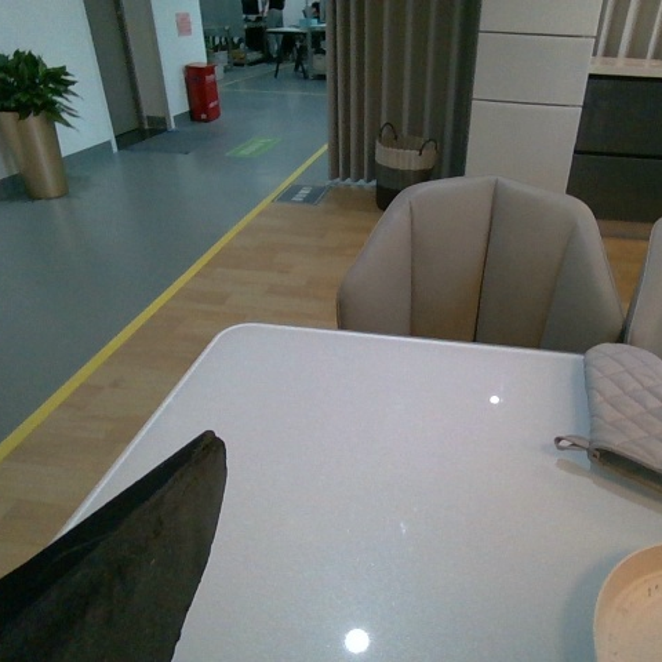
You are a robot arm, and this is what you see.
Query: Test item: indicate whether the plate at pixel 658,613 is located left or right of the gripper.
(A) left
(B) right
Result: (B) right
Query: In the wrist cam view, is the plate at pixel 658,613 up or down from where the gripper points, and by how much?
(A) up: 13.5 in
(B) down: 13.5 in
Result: (B) down: 13.5 in
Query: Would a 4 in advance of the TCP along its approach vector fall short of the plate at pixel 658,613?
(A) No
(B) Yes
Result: (B) Yes
